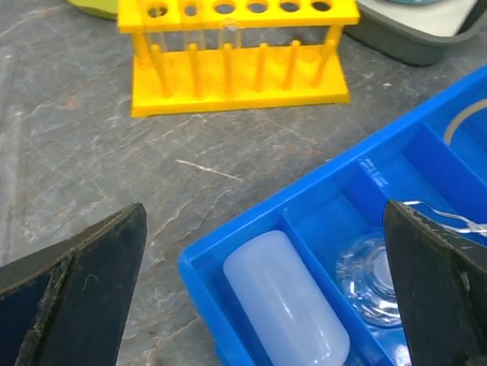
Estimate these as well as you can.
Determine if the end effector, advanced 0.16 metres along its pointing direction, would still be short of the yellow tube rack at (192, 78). yes
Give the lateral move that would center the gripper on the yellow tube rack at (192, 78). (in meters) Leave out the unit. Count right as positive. -0.07
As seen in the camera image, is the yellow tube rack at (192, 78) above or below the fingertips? above
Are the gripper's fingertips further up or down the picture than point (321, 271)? up
